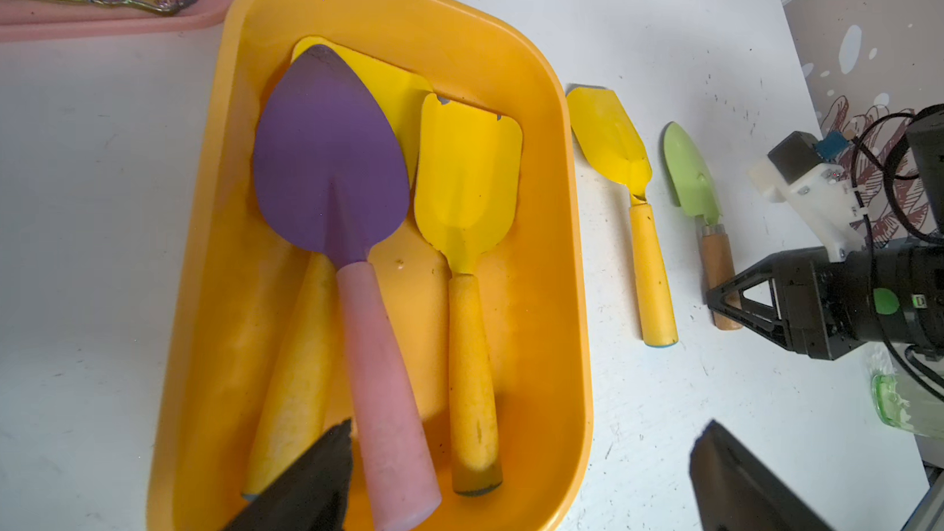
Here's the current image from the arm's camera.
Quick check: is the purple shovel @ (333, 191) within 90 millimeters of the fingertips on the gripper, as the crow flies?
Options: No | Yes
No
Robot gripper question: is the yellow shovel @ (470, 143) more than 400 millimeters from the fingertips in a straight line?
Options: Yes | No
No
